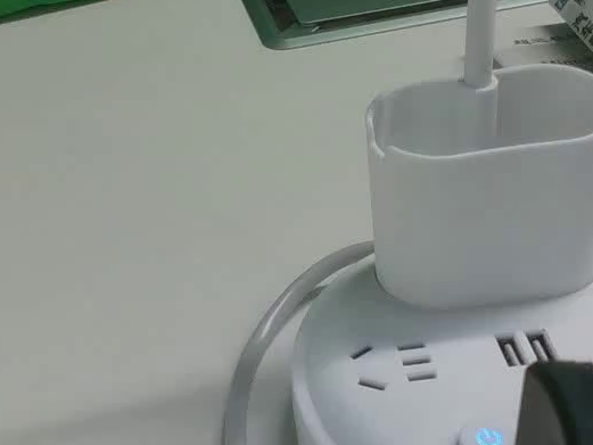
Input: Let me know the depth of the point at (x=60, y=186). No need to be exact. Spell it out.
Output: Forty-five centimetres
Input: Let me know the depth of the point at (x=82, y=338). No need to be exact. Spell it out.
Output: Thirty-six centimetres
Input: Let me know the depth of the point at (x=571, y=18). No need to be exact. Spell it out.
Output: Forty-nine centimetres
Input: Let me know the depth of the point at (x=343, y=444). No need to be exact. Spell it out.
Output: Twenty-eight centimetres
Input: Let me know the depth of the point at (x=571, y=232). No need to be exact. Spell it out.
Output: Thirty-one centimetres
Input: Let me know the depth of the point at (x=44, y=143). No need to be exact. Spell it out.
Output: Forty-eight centimetres
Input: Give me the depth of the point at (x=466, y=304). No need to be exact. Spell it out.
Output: Thirty-two centimetres
